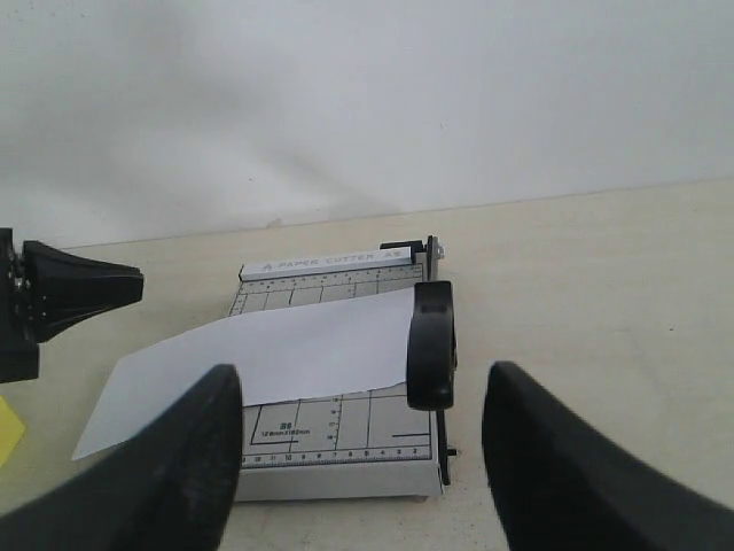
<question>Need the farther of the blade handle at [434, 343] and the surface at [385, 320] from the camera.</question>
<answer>the surface at [385, 320]</answer>
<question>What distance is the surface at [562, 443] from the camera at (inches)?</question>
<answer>about 3.3 in</answer>
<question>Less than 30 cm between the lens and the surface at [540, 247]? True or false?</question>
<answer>false</answer>
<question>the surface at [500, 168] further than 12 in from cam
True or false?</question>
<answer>true</answer>
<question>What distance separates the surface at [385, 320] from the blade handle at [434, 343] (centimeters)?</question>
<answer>about 22.6 cm</answer>
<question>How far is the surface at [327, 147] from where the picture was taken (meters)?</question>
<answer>about 0.621 m</answer>
